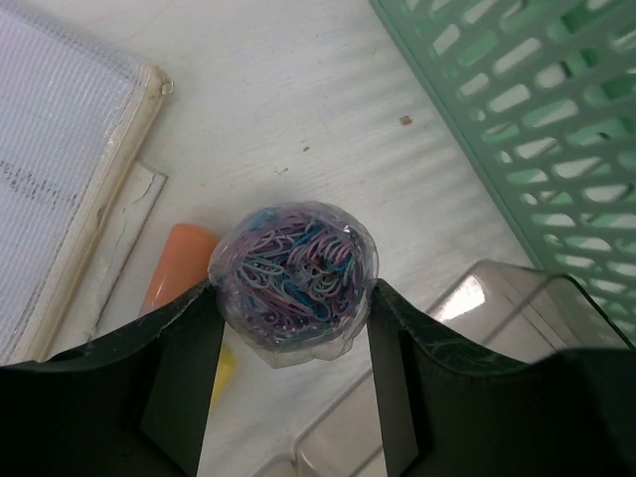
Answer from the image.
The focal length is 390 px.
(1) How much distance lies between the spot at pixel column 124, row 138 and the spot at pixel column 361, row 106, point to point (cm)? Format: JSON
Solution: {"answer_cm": 11.9}
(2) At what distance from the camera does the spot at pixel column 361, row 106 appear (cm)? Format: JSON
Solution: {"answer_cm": 20.5}
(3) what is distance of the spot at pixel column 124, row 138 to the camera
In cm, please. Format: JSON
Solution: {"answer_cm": 18.4}
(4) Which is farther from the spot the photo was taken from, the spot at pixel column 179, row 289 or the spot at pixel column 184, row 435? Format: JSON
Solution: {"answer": "spot at pixel column 179, row 289"}
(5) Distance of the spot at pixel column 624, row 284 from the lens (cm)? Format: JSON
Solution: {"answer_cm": 16.4}
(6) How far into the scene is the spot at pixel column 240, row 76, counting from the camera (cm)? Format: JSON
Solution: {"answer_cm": 20.0}
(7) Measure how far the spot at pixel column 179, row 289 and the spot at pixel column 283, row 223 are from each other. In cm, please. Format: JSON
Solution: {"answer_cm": 7.6}
